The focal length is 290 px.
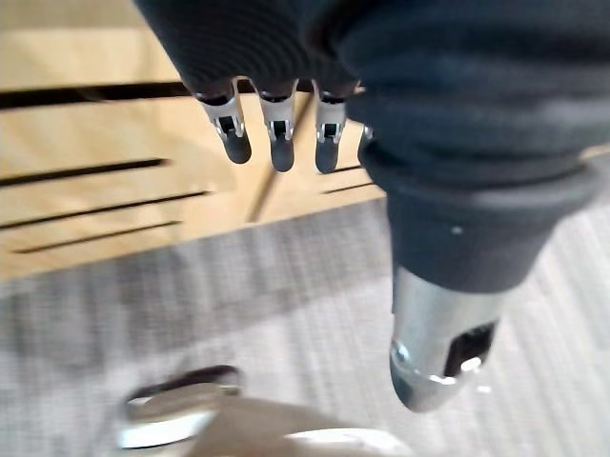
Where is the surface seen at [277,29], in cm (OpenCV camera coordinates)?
(-0.8, -4.7, 6.5)

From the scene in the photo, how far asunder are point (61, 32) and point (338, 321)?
2.012 feet

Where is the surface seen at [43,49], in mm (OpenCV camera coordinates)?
(-120, -83, 125)

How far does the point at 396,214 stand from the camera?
0.228 feet

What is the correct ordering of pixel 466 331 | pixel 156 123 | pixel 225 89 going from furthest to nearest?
pixel 156 123 > pixel 225 89 > pixel 466 331

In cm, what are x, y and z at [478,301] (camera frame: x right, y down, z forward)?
(4.0, 1.6, 7.0)

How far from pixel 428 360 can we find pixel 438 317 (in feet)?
0.056

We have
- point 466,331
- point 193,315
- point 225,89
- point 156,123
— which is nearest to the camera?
point 466,331

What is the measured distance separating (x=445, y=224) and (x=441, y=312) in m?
0.026

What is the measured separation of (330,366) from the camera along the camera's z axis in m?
0.607

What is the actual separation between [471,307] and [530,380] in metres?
0.902

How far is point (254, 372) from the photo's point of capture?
56.4 centimetres

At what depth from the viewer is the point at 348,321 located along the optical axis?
0.647m

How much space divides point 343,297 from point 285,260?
15.9 cm

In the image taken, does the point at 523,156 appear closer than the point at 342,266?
Yes

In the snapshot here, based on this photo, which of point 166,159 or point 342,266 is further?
point 342,266

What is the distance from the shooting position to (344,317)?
2.125 feet

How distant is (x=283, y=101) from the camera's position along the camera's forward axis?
12.2cm

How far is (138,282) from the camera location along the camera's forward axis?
56.6cm

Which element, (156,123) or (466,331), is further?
(156,123)

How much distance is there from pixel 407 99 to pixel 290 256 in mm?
611

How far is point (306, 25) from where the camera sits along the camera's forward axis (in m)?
0.059

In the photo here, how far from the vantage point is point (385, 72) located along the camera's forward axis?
0.056m
